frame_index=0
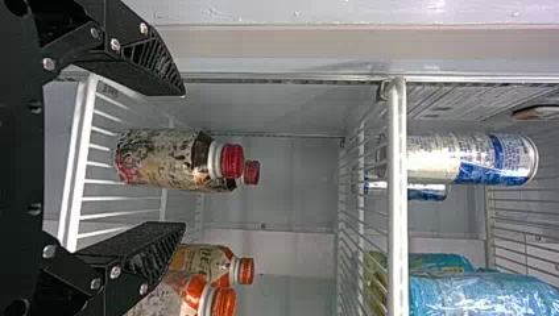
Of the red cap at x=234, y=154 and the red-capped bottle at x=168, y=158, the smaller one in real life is the red cap.
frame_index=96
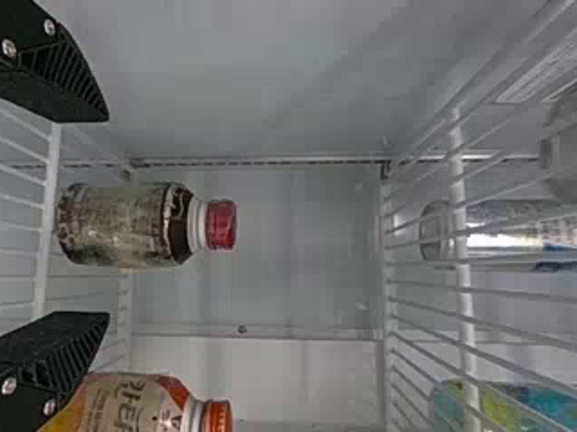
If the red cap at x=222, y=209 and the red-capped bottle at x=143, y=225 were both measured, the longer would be the red-capped bottle.
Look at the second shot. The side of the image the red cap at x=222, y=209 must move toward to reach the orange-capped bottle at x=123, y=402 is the left.
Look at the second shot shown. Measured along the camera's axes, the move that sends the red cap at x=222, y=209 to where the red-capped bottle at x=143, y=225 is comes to 5.4 centimetres to the left, 1.1 centimetres down and 1.6 centimetres back.
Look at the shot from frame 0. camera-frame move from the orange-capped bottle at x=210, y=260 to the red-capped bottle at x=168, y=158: 1.5 centimetres to the left, 14.4 centimetres up and 11.0 centimetres back
